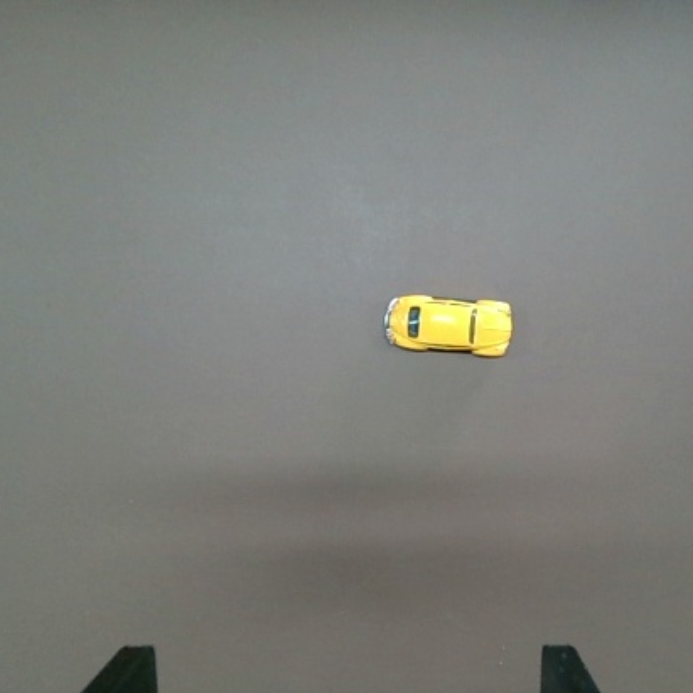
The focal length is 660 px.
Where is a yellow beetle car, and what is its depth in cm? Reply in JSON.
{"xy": [419, 321], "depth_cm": 55.1}
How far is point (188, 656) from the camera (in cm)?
61.6
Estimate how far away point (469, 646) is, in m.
0.624
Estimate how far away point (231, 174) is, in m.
0.556
